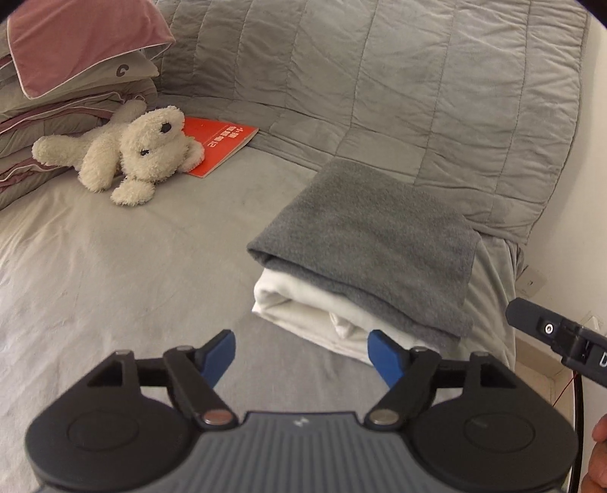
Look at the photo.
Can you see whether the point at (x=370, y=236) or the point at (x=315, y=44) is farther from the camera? The point at (x=315, y=44).
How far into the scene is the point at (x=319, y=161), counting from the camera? ~47.4 centimeters.
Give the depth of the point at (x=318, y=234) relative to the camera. ~23.9 centimeters.
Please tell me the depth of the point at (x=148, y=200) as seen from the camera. ~37.3 centimeters.
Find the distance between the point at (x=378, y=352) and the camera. ~11.9 centimeters.
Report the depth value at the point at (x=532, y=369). ~75.3 centimeters.
